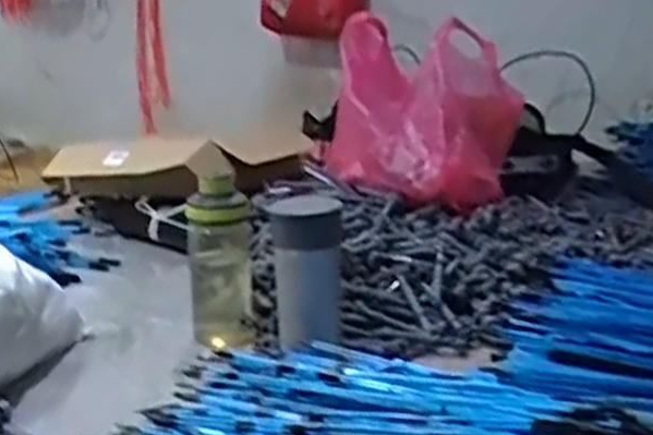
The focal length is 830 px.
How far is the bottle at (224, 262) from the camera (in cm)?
90.9
